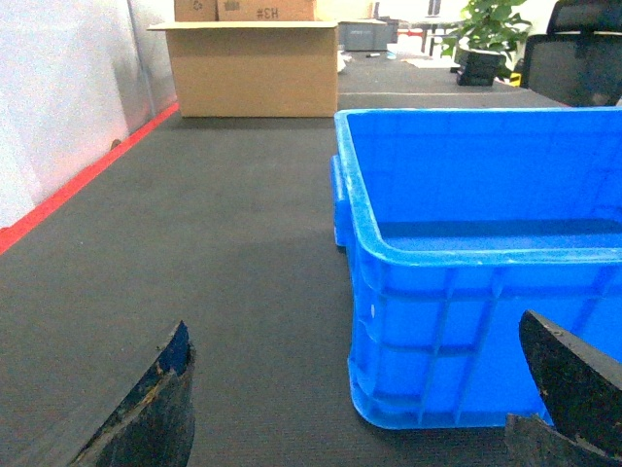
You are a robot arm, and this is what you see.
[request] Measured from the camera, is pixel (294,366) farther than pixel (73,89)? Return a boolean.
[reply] false
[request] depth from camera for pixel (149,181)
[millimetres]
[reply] 745
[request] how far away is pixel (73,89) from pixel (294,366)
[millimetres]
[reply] 771
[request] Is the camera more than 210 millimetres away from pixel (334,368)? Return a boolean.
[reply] true
